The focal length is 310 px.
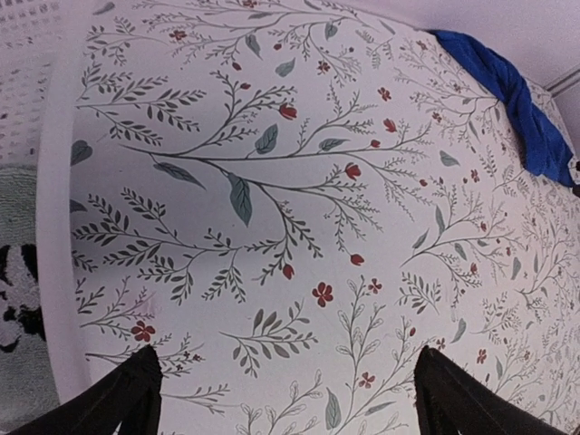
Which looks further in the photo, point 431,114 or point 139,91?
point 431,114

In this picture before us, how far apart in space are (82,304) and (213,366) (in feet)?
0.316

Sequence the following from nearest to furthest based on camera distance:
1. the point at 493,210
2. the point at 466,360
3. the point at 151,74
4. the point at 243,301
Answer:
the point at 243,301 < the point at 151,74 < the point at 466,360 < the point at 493,210

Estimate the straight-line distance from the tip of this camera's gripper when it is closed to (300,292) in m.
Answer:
0.121

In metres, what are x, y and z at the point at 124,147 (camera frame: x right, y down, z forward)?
(-0.119, -0.048, 0.201)

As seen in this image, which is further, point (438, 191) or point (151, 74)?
point (438, 191)

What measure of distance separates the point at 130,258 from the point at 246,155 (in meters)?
0.112

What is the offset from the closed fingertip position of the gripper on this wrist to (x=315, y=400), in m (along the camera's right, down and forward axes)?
(0.020, 0.083, 0.101)

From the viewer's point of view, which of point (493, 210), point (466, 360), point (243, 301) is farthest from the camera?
point (493, 210)

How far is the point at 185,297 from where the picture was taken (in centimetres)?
18.9

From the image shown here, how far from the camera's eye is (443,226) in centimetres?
27.4

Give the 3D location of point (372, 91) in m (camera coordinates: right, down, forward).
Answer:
(0.087, -0.124, 0.291)

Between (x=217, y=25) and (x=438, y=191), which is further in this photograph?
(x=438, y=191)

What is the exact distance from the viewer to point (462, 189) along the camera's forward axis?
0.297m

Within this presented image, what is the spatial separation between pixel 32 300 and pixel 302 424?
20.6 centimetres

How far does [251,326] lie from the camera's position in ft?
0.646

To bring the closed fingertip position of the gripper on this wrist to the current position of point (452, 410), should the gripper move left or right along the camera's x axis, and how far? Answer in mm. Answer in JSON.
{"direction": "right", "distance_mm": 46}

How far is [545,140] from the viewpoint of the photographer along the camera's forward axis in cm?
33.1

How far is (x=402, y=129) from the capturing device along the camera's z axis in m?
0.290

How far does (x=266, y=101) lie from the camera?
0.248 metres

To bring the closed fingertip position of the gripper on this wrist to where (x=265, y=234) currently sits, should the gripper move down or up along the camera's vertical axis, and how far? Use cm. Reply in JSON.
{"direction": "up", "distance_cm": 3.7}

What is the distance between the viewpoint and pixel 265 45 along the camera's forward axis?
0.266 m

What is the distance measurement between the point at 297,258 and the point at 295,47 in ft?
0.671

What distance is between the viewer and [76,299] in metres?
0.164

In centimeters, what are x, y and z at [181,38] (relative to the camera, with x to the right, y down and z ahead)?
(-9.6, -15.9, 24.0)

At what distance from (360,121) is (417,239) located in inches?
4.71

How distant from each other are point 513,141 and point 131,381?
1.676 feet
